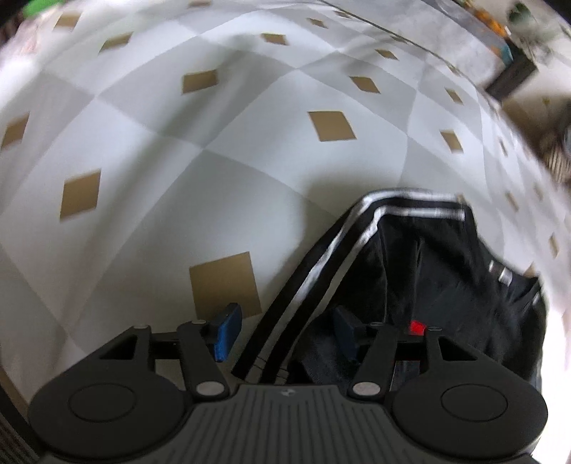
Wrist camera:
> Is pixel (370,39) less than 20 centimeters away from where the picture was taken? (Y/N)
N
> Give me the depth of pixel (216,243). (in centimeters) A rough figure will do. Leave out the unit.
18
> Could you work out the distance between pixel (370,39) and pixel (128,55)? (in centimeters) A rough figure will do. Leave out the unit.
52
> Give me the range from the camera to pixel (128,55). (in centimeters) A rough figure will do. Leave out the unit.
23
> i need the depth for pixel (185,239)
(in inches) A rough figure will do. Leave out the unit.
7
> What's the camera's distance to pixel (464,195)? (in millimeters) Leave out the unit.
264
